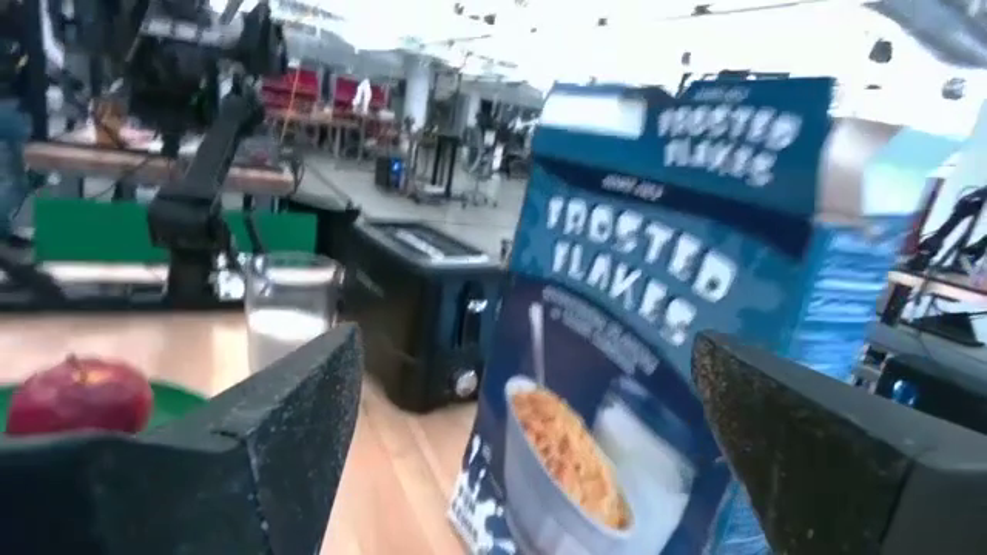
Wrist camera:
Would you say the red apple is left or right of the gripper?
left

Is the box seen at (720, 202) left or right of the robot hand?
right

What offset, measured in the gripper's frame, separates the fingertips from the green plate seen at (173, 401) (inches)? Just the number. Count right and down and forward as positive.
-10.9, 7.5, 10.2

The box seen at (720, 202) — how far ahead of the fingertips along the approach axis (inches)? Just the number.
4.3

wrist cam: the red apple above or below the jaws' center line, how far
Report lengths in inches. Just the number. Count down as positive.
5.0

